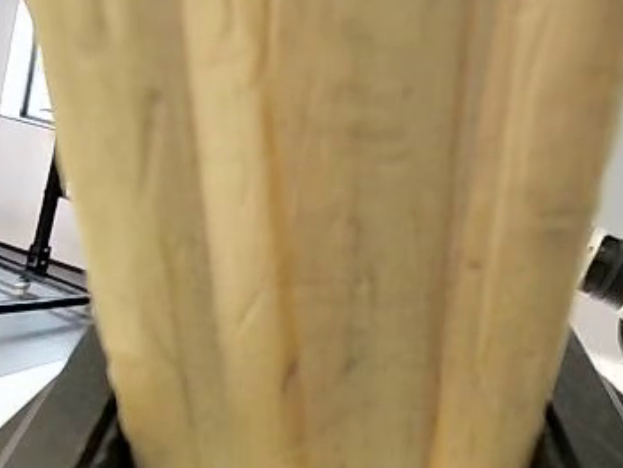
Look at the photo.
Question: What's the depth of point x=361, y=195 in this frame in m?
Answer: 0.051

Question: Depth reading at point x=377, y=365 in m?
Answer: 0.056

Question: What's the straight distance from point x=122, y=358 over to point x=218, y=267 in m?
Answer: 0.015

Question: Please report the distance between the lens and point x=45, y=438. Report lengths in m.
Answer: 0.059

Question: Depth reading at point x=218, y=267 in m?
Answer: 0.054

